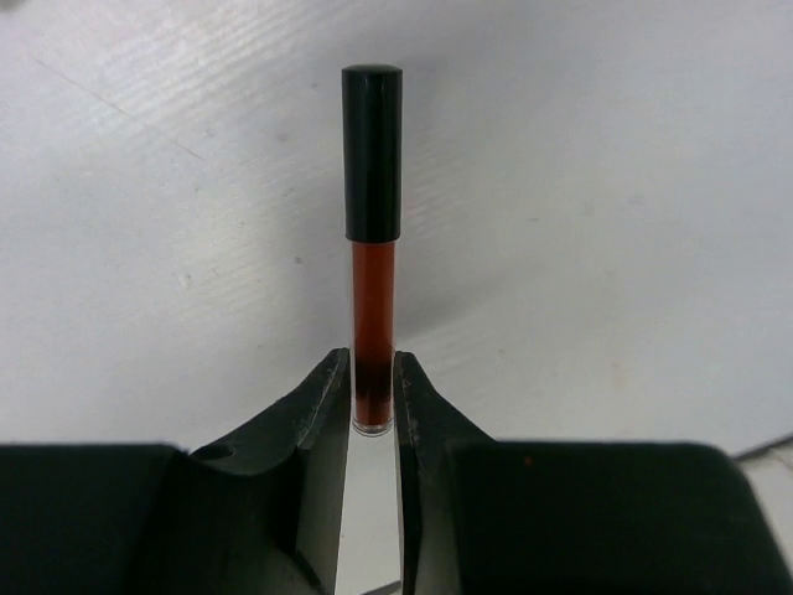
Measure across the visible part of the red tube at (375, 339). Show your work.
Physical size ≈ 1.1 cm
Edge pixels: (353, 339), (392, 339)
Size in pixels = 392 − 353 = 39 px
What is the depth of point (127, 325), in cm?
16.4
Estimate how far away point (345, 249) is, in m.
0.162
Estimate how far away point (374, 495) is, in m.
0.212
